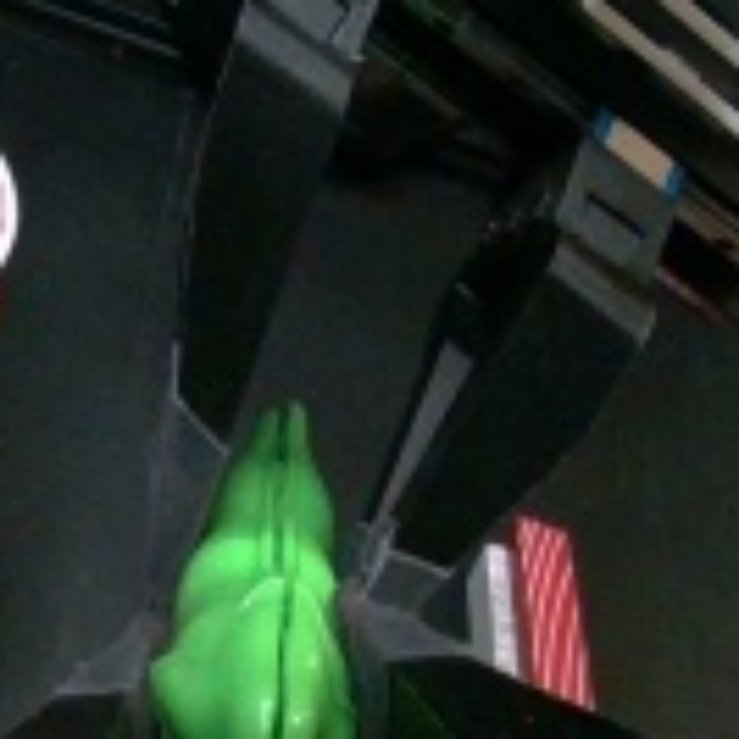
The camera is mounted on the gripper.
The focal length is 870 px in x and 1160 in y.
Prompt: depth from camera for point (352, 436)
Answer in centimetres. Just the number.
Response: 45.1

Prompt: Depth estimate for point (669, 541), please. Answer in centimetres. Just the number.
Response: 48.7

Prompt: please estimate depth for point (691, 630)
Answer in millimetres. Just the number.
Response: 456

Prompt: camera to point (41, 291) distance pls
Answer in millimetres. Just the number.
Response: 433

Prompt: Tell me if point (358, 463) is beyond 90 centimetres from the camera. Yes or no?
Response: No.

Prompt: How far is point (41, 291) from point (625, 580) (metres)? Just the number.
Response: 0.317

